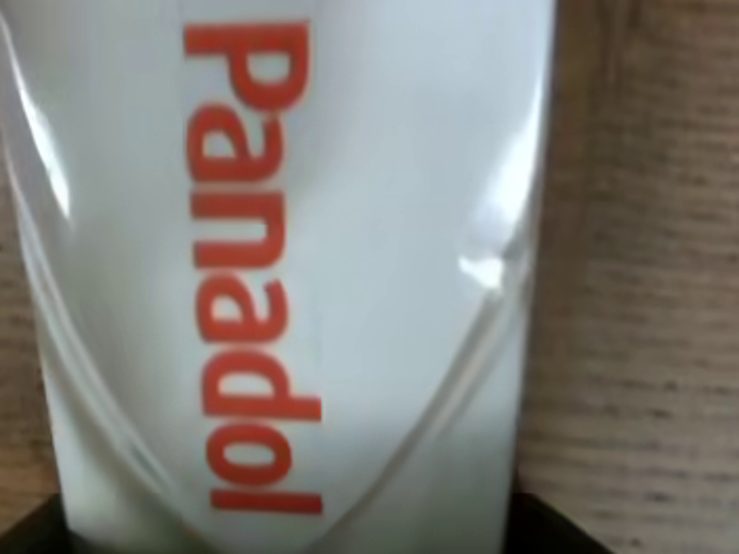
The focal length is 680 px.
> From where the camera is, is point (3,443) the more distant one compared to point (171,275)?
yep
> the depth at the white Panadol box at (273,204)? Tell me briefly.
59 millimetres or so.
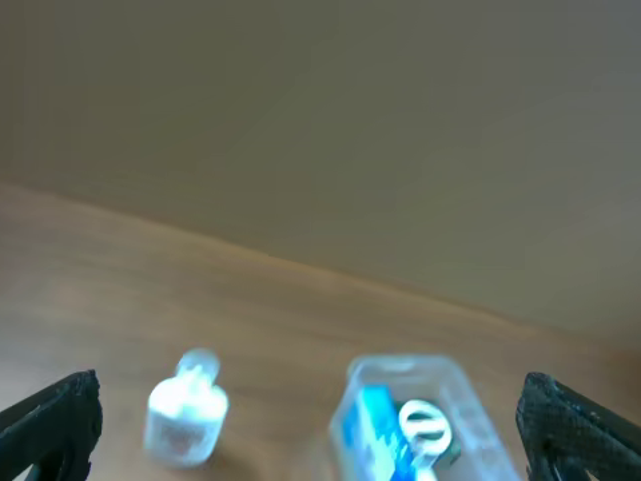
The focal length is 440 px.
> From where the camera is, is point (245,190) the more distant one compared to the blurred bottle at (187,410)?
yep
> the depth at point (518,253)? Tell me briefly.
642 millimetres or so.
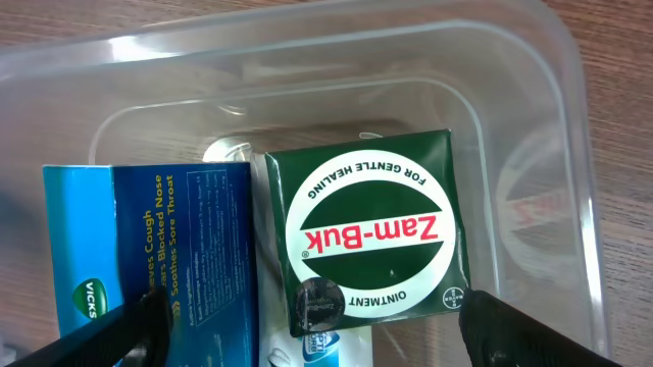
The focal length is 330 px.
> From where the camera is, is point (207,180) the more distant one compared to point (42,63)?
nope
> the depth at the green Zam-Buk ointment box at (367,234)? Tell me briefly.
106 millimetres or so.
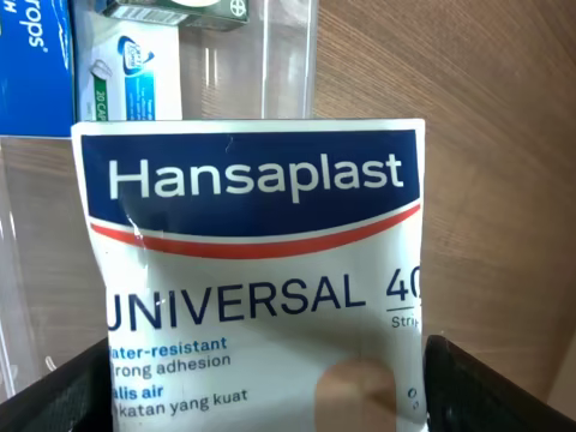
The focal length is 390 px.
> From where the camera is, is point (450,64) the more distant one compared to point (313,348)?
yep
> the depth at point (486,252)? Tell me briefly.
473 millimetres or so.
